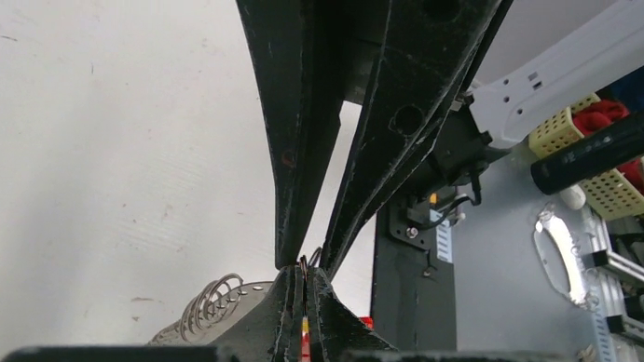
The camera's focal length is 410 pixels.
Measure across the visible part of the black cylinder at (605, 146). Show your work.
Real span ≈ 6.6 cm
Edges: (598, 131), (616, 167)
Apparent span = √((616 − 598)² + (167 − 131)²) = 40 px
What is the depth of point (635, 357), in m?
0.703
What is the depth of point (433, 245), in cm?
54.2
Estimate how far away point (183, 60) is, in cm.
44.6
